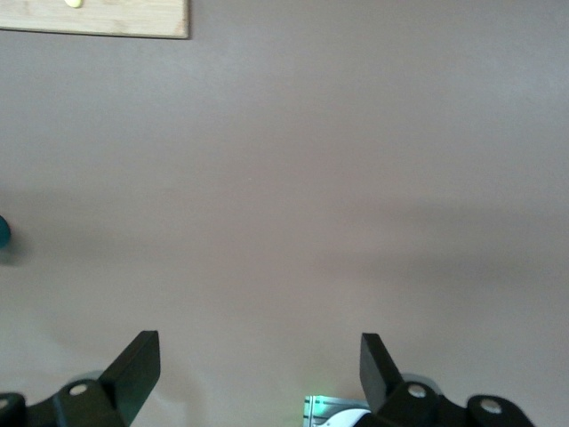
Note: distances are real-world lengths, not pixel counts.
Q: distance between the spot at (33, 121) and the spot at (182, 20)? Round it. Spell it out.
Thirty centimetres.

Could you estimate how much farther the spot at (476, 322) is from the camera than the spot at (182, 20)? Round it. Spell it out.
Ten centimetres.

How far is the spot at (33, 121) from where the picture was taken? Round it. Spell it out.
Fifty-six centimetres.

If you stretched a string from the spot at (180, 357) straight to the spot at (514, 227), how long would it be? Round it. Spell it out.
Sixty-four centimetres.

Which is farther from the spot the photo was taken from, the spot at (180, 357) or the spot at (514, 227)?
The spot at (180, 357).

Length of the straight line joining the spot at (307, 94) and the spot at (476, 322)? Round it. Spell it out.
Forty-eight centimetres.

How far back from the lens is the spot at (307, 94)? Round it. Spell it out.
Fifty-one centimetres.

Estimate how far from the lens the spot at (474, 57) is. Round it. Spell it out.
Forty-eight centimetres.

